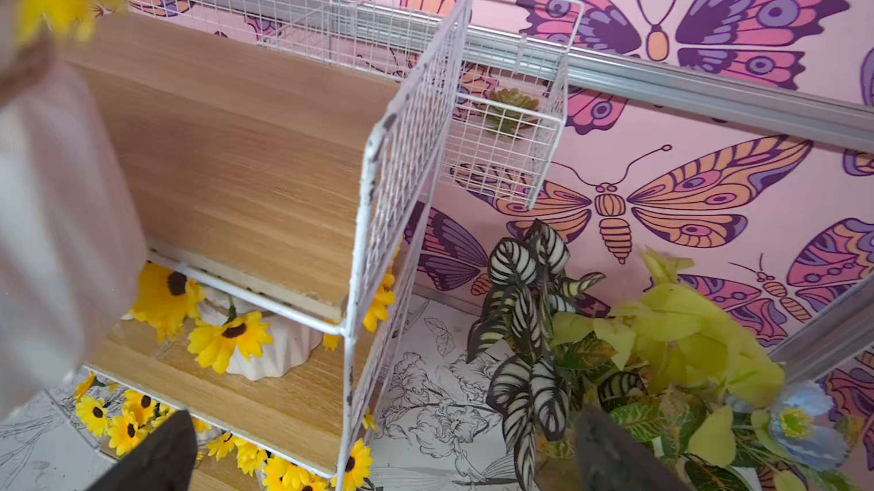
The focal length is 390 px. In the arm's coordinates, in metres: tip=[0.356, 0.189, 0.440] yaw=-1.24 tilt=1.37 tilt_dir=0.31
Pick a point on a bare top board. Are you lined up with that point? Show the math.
Bare top board: pixel (232, 142)
Spot straight below the gripper: (383, 458)
Gap right in the picture ~ -0.081 m
Gap up in the picture ~ 0.134 m
Picture right, in the arm's axes = (cos(yaw), sin(yaw)) = (cos(-1.24), sin(-1.24)) = (0.325, -0.946)
Picture up, in the arm's axes = (-sin(yaw), cos(yaw)) = (0.946, 0.325)
Move = gap right * picture right + gap up * picture up = -0.081 * (0.325, -0.946) + 0.134 * (0.946, 0.325) = (0.100, 0.120) m
New position = tip + move = (0.356, 0.189) + (0.100, 0.120) = (0.456, 0.309) m
Length of the move = sqrt(0.100**2 + 0.120**2) = 0.156 m
Lined up (within 0.02 m)? 0.156 >= 0.02, so no
